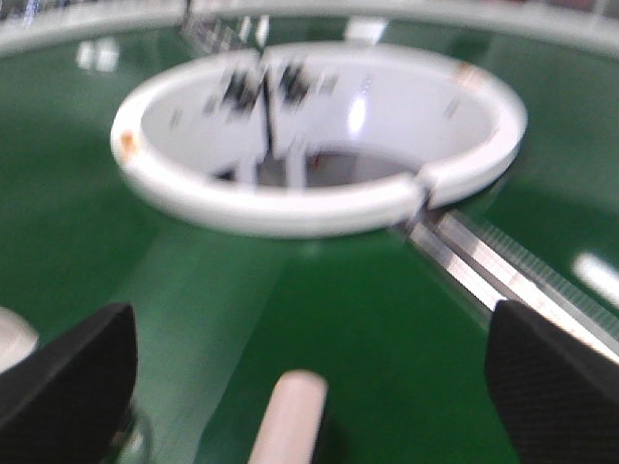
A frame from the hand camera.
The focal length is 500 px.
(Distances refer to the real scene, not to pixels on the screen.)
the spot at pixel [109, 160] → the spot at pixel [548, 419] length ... 76.4 cm
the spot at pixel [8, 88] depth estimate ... 101.4 cm
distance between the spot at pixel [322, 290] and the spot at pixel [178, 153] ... 50.1 cm
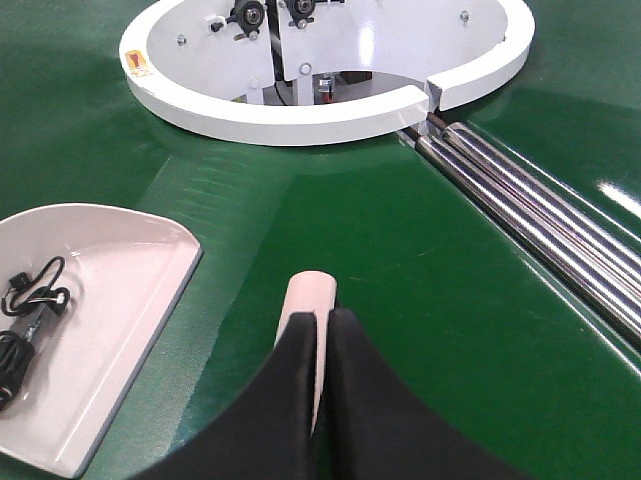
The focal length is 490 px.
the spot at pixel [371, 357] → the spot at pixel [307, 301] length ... 26.9 cm
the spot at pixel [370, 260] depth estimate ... 46.9 cm
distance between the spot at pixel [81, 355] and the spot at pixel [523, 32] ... 68.9 cm
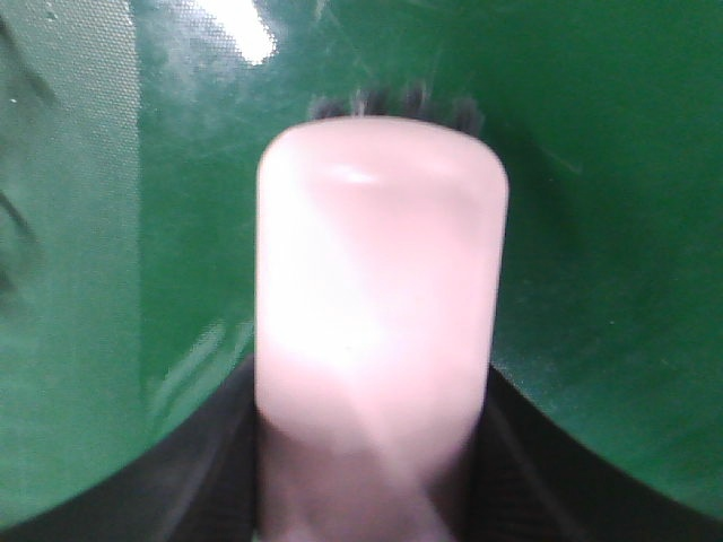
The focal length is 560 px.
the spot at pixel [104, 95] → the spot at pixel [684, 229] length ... 18.7 cm
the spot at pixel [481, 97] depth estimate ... 16.7 cm
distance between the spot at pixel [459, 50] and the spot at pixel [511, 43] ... 1.5 cm
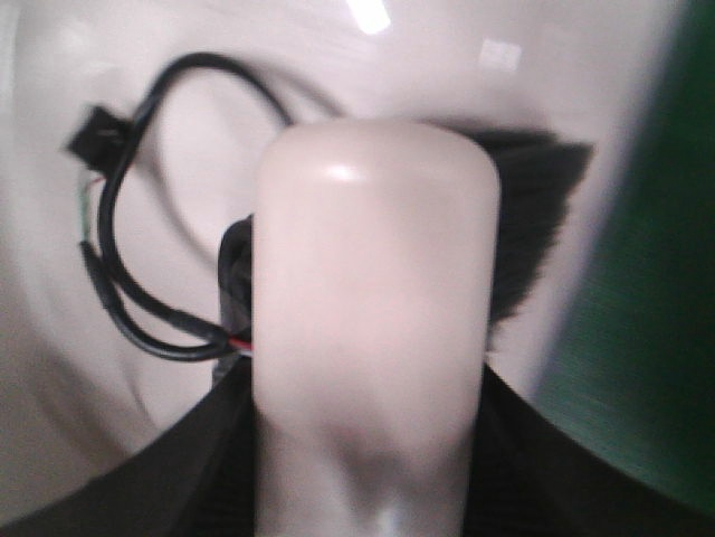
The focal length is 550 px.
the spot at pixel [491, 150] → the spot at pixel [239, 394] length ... 8.9 cm
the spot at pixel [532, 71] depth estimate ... 12.2 cm
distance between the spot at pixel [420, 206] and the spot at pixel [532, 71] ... 5.5 cm
